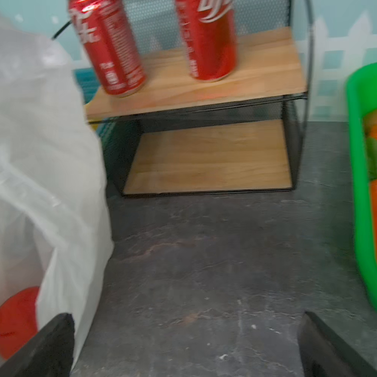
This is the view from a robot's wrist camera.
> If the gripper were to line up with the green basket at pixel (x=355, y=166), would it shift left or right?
right
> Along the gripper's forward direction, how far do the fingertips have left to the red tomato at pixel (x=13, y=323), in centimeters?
13.9 centimeters
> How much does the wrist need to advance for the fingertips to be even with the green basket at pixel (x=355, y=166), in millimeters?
205 millimeters
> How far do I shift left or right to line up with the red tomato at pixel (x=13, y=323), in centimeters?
left: 20.0 centimeters
